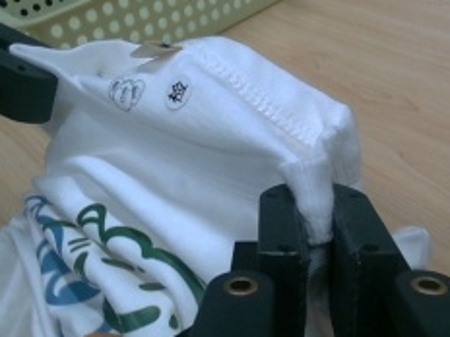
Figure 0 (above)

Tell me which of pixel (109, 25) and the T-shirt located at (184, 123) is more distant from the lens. pixel (109, 25)
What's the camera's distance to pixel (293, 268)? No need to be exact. 0.07m
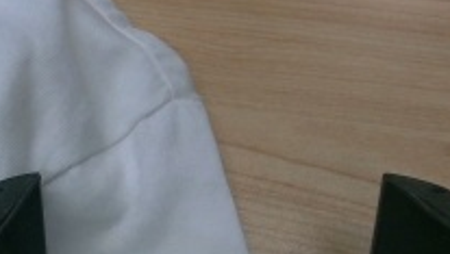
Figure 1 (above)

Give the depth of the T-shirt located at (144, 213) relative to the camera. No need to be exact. 0.10m
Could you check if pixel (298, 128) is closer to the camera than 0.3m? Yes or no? yes
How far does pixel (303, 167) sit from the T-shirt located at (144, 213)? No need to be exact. 0.04m
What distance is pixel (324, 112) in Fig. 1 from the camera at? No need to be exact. 0.13m
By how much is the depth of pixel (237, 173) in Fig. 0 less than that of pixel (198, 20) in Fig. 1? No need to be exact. 0.04m
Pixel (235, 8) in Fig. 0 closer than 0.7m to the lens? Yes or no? yes
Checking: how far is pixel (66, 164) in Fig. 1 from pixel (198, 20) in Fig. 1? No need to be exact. 0.07m
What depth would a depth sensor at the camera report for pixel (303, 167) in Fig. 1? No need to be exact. 0.12m
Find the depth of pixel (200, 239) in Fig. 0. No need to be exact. 0.11m
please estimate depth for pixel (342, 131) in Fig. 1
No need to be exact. 0.13m
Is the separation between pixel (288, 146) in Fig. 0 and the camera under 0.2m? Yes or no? yes
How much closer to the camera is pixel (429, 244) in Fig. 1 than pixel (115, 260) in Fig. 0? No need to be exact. 0.06m
